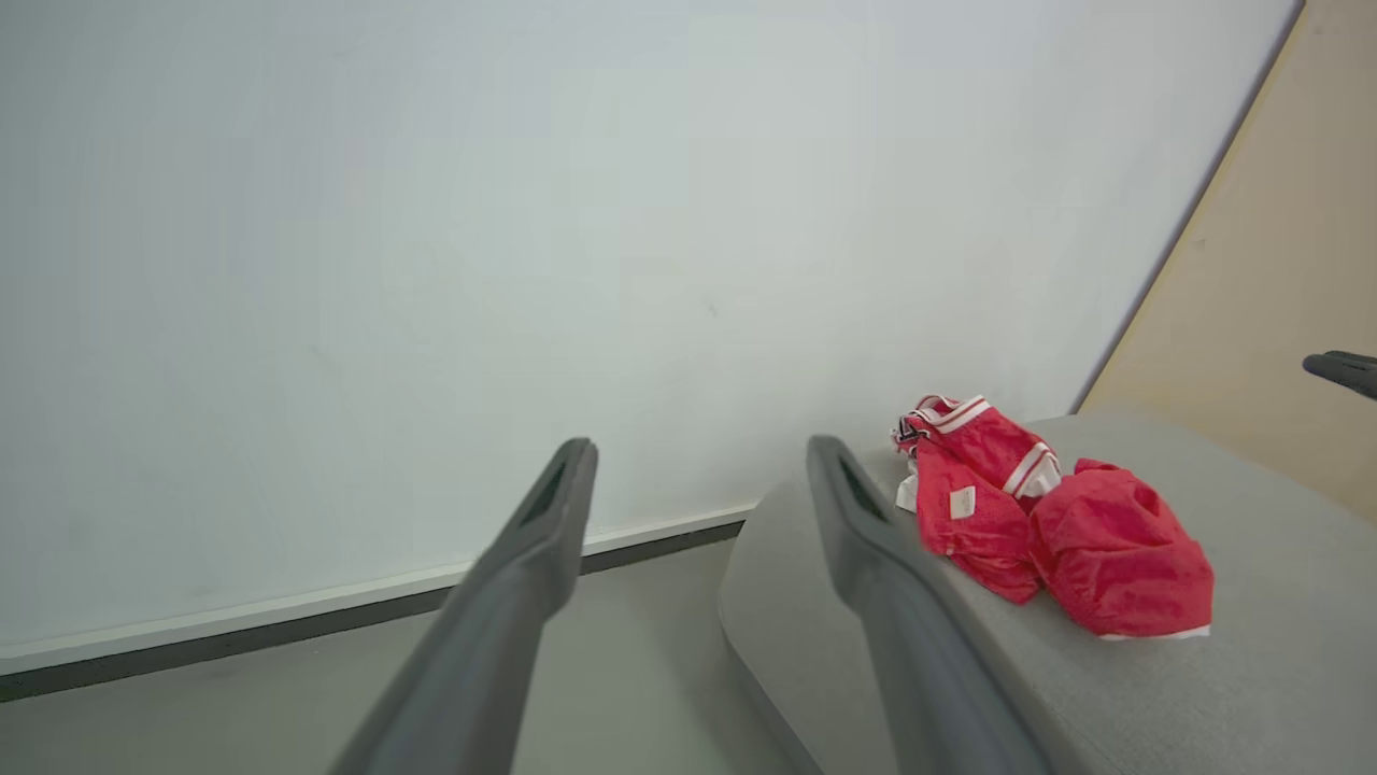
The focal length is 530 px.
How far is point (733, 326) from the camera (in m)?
0.720
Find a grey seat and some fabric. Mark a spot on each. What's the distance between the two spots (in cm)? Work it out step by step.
Grey seat: at (1240, 701), depth ≈ 36.9 cm
Fabric: at (1125, 572), depth ≈ 37.7 cm
Difference across the image ≈ 13.7 cm
Depth difference = 37.7 - 36.9 = 0.8 cm
Distance = sqrt(difference across the image^2 + depth difference^2) = sqrt(13.7^2 + 0.8^2) = 13.7 cm
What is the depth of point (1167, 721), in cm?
35.6
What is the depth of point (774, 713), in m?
0.585
